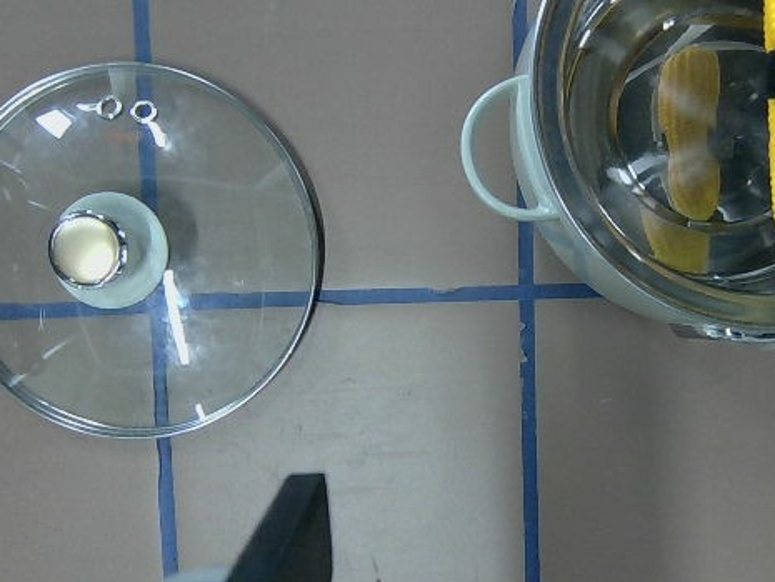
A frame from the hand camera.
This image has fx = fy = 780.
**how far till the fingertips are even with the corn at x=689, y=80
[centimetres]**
30.1cm

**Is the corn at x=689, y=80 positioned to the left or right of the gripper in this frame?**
right

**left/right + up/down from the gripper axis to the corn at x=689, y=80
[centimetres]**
right by 8.3cm / up by 10.3cm

